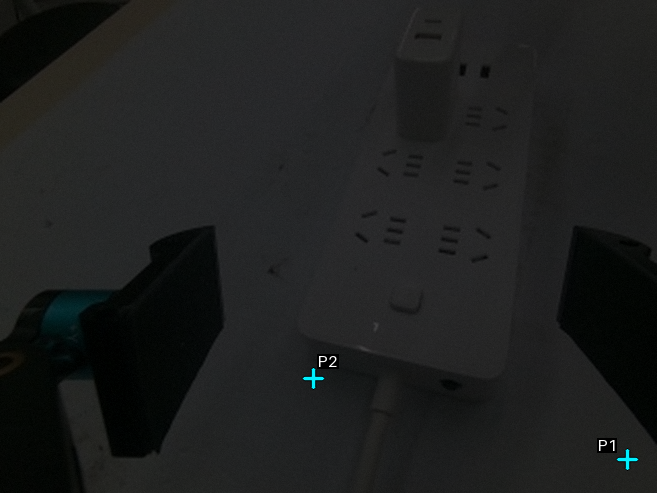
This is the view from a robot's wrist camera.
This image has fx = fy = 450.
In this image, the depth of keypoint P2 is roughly 20.3 centimetres.
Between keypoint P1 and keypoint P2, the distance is 13.0 centimetres.
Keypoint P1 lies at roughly 16.5 centimetres from the camera.
